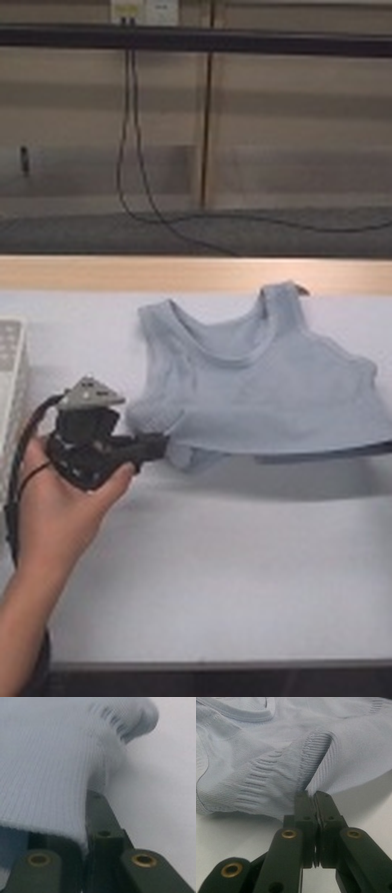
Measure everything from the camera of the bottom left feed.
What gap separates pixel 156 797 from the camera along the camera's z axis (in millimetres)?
199

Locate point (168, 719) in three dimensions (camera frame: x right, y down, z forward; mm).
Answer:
(58, -64, 261)

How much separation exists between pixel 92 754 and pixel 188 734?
12.8cm

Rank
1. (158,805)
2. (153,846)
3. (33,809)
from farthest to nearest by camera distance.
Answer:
(158,805), (153,846), (33,809)

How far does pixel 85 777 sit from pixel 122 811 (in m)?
0.069

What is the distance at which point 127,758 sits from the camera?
0.719 ft

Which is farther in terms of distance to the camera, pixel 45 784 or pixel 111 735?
pixel 111 735

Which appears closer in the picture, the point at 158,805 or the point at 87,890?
the point at 87,890

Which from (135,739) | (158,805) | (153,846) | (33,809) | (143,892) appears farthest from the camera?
(135,739)

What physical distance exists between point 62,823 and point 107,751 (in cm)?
10.2

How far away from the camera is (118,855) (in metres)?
0.081

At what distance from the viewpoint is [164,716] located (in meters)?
0.263

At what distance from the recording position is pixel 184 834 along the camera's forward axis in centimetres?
18.3

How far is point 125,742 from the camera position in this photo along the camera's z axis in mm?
205

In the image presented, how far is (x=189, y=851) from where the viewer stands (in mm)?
176

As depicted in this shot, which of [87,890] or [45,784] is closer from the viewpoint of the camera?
[87,890]

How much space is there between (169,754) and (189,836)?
72 mm

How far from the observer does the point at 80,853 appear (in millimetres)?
83

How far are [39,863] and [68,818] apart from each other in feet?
0.079

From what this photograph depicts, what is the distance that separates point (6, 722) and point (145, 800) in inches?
4.08

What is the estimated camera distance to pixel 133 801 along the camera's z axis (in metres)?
0.193

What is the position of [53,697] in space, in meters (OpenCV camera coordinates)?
(-0.033, -0.072, 0.215)

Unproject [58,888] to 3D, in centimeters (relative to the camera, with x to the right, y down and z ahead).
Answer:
(-0.8, 1.9, 6.0)
